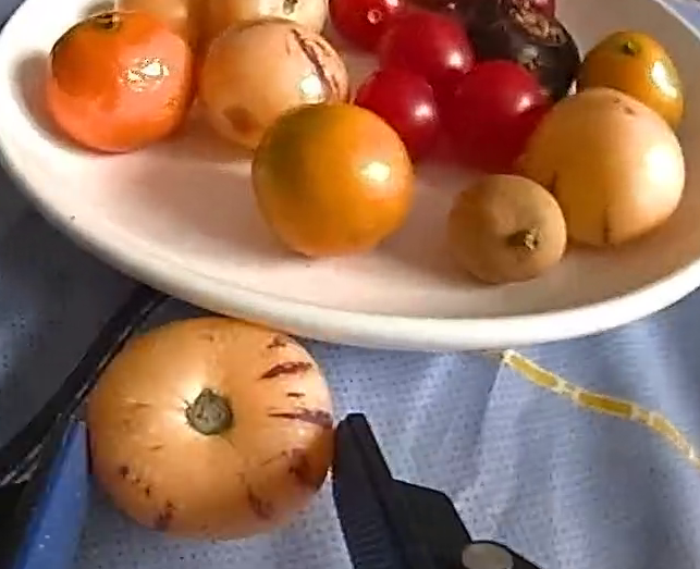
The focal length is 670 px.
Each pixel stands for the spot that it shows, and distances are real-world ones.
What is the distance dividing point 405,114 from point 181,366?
10.2cm

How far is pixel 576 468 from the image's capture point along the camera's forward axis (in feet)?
0.482

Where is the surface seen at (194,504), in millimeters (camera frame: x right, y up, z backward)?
(-26, -39, -111)

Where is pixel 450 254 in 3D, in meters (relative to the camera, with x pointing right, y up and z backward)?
(0.027, 0.008, -0.176)

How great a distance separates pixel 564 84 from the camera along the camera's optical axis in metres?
0.211

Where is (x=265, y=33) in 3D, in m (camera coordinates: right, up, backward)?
(-0.022, 0.070, -0.178)

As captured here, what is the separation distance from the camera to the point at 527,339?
4.98 inches

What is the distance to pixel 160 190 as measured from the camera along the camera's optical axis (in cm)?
18.2

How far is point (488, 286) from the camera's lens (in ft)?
0.542

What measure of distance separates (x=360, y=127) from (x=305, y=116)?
0.013m

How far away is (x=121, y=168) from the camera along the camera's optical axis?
0.607 feet

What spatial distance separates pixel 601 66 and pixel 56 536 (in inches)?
7.70

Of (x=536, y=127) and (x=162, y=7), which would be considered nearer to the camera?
(x=536, y=127)

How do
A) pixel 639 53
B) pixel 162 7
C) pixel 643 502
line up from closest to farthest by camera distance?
pixel 643 502, pixel 639 53, pixel 162 7

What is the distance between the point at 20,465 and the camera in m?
0.131

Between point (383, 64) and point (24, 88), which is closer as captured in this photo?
point (24, 88)

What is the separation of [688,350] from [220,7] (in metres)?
0.180

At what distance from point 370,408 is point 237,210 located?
0.218 ft

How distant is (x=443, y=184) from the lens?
0.633 feet

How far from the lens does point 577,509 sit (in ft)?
0.459

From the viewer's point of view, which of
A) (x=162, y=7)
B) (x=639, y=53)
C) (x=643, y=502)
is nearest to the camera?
(x=643, y=502)

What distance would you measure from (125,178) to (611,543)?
159 millimetres

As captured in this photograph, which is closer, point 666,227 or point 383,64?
point 666,227
